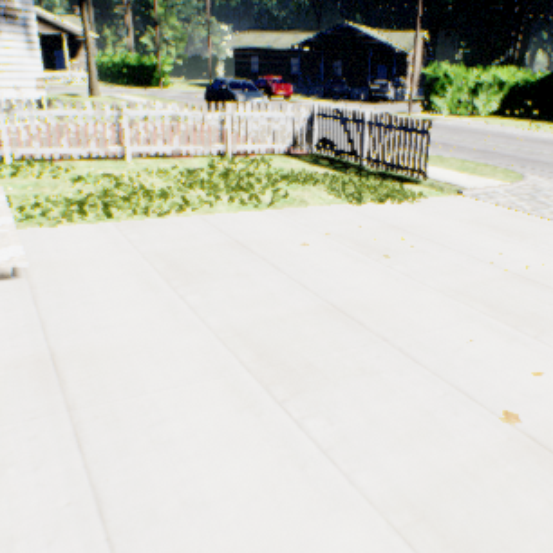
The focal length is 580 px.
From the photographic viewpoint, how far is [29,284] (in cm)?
612

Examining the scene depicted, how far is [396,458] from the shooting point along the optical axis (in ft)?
10.9

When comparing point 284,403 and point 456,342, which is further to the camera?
point 456,342

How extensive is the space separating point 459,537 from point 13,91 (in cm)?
2153

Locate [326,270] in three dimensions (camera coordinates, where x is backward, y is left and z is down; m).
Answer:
(-6.68, -0.60, -0.06)

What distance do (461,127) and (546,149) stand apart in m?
8.27

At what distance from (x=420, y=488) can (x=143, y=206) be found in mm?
7525

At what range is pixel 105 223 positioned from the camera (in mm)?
8560

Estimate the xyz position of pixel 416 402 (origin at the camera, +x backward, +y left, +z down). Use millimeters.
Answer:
(-3909, -990, 884)

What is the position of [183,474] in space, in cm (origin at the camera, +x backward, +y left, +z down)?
(-321, 50, 111)

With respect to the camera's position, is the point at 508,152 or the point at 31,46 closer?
the point at 508,152

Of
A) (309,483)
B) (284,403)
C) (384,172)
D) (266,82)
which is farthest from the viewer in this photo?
(266,82)

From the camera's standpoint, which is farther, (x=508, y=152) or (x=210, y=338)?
(x=508, y=152)

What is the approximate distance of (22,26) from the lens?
68.1 ft

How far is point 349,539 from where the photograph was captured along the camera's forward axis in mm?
2706

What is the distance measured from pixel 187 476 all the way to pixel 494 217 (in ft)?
25.6

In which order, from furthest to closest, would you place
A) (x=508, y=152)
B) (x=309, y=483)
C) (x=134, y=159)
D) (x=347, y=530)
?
(x=508, y=152) → (x=134, y=159) → (x=309, y=483) → (x=347, y=530)

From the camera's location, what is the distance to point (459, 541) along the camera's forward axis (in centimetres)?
267

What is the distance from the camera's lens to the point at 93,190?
10776 mm

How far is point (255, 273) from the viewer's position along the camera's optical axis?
21.4 ft

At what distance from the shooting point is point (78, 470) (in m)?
3.26

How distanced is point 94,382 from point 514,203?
8.81 metres

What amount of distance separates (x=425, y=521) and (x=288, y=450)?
0.93 metres
